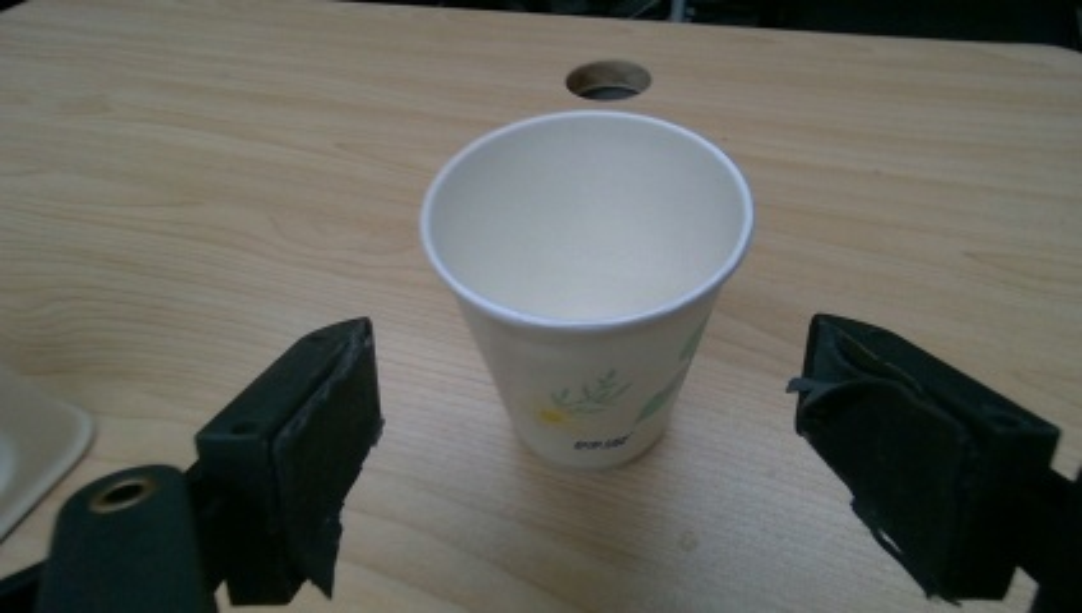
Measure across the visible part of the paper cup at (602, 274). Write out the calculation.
True span ~ 6.5 cm
Opposite edges: (476, 338), (750, 201)
Span in the image = sqrt((750 - 476)**2 + (338 - 201)**2) = 306 px
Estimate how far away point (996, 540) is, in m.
0.064
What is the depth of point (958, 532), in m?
0.064
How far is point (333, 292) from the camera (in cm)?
22.6
